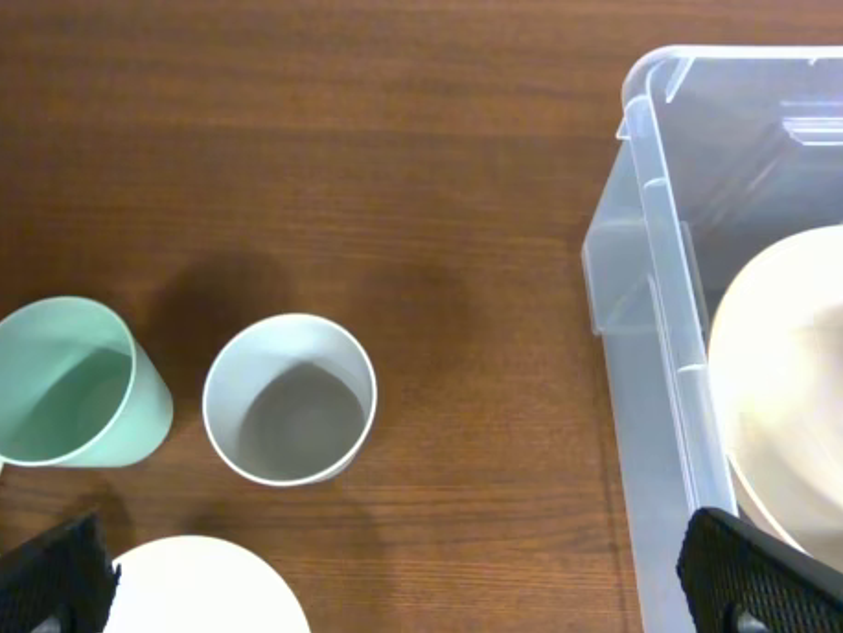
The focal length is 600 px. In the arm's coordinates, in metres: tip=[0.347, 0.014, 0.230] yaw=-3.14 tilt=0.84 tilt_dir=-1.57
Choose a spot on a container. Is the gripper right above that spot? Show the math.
Container: pixel (788, 140)
Spot straight below the gripper: (397, 566)
Gap right in the picture ≈ 0.200 m
Gap up in the picture ≈ 0.207 m
Picture right, in the arm's axes = (cos(yaw), sin(yaw)) = (cos(-3.14), sin(-3.14)) = (-1.000, -0.002)
Picture up, in the arm's axes = (-sin(yaw), cos(yaw)) = (0.002, -1.000)
Move = gap right · picture right + gap up · picture up = 0.200 · (-1.000, -0.002) + 0.207 · (0.002, -1.000) = (-0.200, -0.207) m
Target = tip + move = (0.347, 0.014) + (-0.200, -0.207) = (0.147, -0.193) m
Length of the move = √((-0.200)² + (-0.207)²) = 0.288 m
Lined up (within 0.02 m)? 0.288 ≥ 0.02, so no
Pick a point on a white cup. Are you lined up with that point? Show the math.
White cup: pixel (288, 402)
Spot straight below the gripper: (397, 566)
Gap right in the picture ≈ -0.065 m
Gap up in the picture ≈ 0.089 m
Picture right, in the arm's axes = (cos(yaw), sin(yaw)) = (cos(-3.14), sin(-3.14)) = (-1.000, -0.002)
Picture up, in the arm's axes = (-sin(yaw), cos(yaw)) = (0.002, -1.000)
Move = gap right · picture right + gap up · picture up = -0.065 · (-1.000, -0.002) + 0.089 · (0.002, -1.000) = (0.065, -0.089) m
Target = tip + move = (0.347, 0.014) + (0.065, -0.089) = (0.412, -0.075) m
Length of the move = √(0.065² + (-0.089)²) = 0.110 m
Lined up (within 0.02 m)? 0.110 ≥ 0.02, so no
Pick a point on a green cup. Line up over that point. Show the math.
Green cup: pixel (67, 398)
Spot straight below the gripper: (397, 566)
Gap right in the picture ≈ -0.184 m
Gap up in the picture ≈ 0.084 m
Picture right, in the arm's axes = (cos(yaw), sin(yaw)) = (cos(-3.14), sin(-3.14)) = (-1.000, -0.002)
Picture up, in the arm's axes = (-sin(yaw), cos(yaw)) = (0.002, -1.000)
Move = gap right · picture right + gap up · picture up = -0.184 · (-1.000, -0.002) + 0.084 · (0.002, -1.000) = (0.184, -0.084) m
Target = tip + move = (0.347, 0.014) + (0.184, -0.084) = (0.531, -0.070) m
Length of the move = √(0.184² + (-0.084)²) = 0.202 m
Lined up before the move (within 0.02 m)? 0.202 ≥ 0.02, so no
